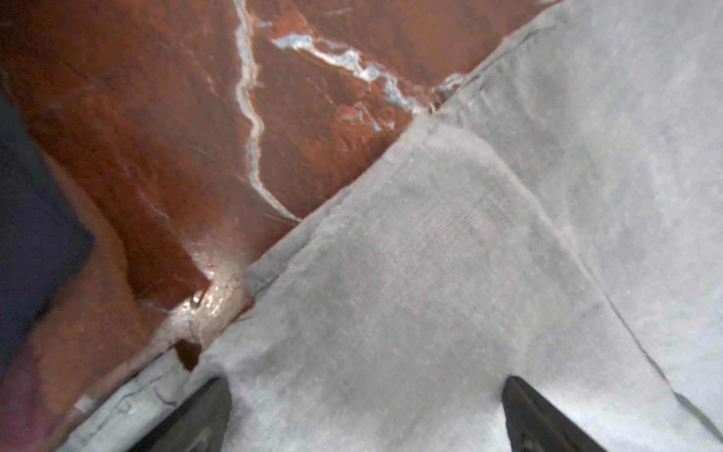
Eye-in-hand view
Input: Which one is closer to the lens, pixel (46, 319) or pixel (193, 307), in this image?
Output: pixel (46, 319)
